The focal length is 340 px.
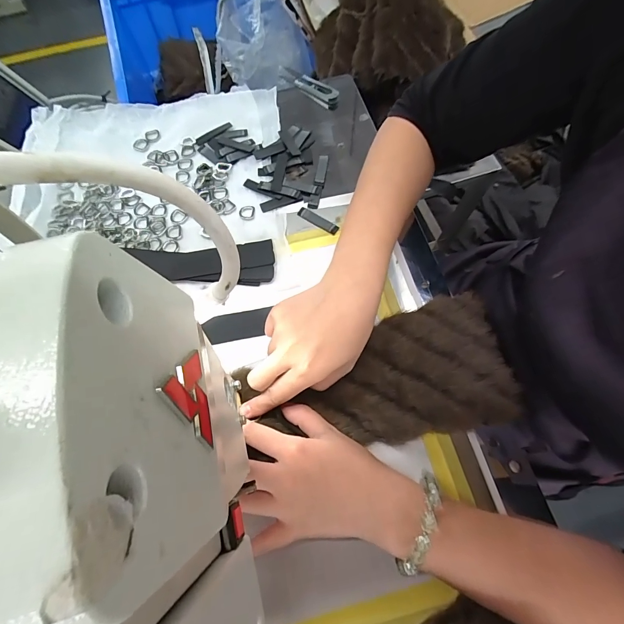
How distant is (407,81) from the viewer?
49.8cm

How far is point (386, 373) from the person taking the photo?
312 mm

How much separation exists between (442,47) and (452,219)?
56.2 centimetres

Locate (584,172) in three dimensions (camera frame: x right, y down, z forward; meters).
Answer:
(0.208, -0.107, 0.261)

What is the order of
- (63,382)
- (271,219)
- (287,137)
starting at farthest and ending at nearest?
(287,137)
(271,219)
(63,382)

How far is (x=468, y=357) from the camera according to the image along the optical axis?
315 millimetres

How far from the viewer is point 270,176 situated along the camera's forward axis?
40.6 centimetres

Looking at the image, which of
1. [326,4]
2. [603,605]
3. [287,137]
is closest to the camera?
[603,605]

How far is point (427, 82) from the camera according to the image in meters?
0.32

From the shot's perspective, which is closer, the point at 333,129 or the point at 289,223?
the point at 289,223

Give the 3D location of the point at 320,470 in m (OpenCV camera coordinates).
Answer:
(0.006, 0.113, 0.245)

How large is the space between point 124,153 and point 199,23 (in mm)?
654

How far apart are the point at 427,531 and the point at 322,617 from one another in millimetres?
116

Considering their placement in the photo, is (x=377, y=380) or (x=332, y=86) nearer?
(x=377, y=380)

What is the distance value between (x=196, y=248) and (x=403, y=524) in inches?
12.47

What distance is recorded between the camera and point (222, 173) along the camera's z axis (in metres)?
0.41

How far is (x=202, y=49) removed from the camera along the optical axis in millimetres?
713

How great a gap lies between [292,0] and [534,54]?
0.46 meters

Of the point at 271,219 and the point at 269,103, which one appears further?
the point at 269,103

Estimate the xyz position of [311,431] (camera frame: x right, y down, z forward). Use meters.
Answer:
(0.000, 0.101, 0.288)

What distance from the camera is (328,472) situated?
0.24 meters

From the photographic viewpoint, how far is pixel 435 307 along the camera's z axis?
1.105 feet

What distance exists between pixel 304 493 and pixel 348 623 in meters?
0.11
